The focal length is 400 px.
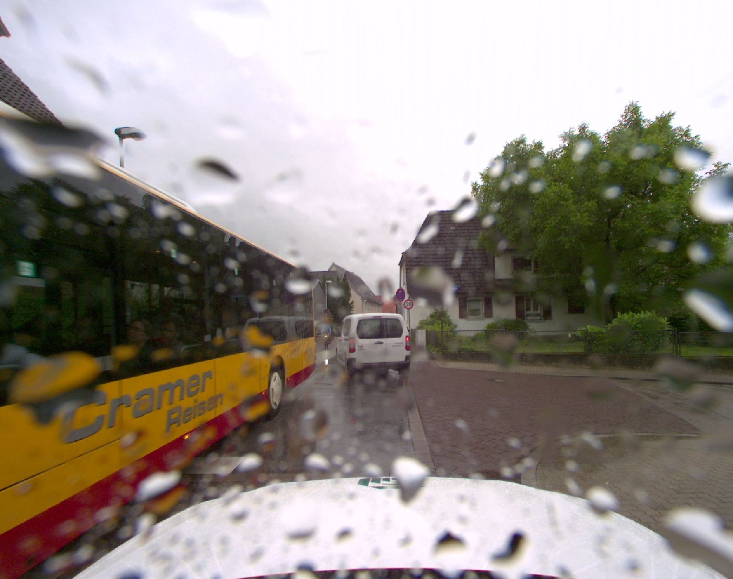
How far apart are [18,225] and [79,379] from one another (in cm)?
285

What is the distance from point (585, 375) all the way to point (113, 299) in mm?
12151

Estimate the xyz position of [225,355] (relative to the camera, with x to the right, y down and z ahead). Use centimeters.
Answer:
(-162, 77, 470)

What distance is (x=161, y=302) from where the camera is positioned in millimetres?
6349

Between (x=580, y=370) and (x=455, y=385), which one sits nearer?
(x=455, y=385)

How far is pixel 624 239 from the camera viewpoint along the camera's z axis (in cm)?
1793

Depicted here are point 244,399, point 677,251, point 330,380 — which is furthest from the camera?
point 677,251

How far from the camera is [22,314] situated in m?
4.87

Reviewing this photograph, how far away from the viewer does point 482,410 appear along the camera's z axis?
687 centimetres

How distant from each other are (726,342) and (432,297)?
49.2ft

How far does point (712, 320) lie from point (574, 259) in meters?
7.62

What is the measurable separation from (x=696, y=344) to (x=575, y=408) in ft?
60.4

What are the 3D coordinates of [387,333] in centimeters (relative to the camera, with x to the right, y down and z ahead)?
(59, 118, 1074)

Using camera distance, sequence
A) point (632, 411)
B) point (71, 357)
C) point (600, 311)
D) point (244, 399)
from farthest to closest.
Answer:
1. point (600, 311)
2. point (632, 411)
3. point (244, 399)
4. point (71, 357)

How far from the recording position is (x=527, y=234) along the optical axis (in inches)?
761

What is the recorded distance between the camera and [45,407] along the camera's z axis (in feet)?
7.55

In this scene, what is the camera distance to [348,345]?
10824mm

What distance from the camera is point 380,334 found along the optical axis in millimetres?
10624

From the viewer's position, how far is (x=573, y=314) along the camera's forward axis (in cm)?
2402

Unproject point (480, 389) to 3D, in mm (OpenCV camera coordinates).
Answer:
(2687, 2300, 9038)

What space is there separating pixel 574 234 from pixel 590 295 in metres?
6.31

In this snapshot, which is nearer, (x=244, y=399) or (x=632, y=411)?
(x=244, y=399)

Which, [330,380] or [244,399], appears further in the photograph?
[330,380]
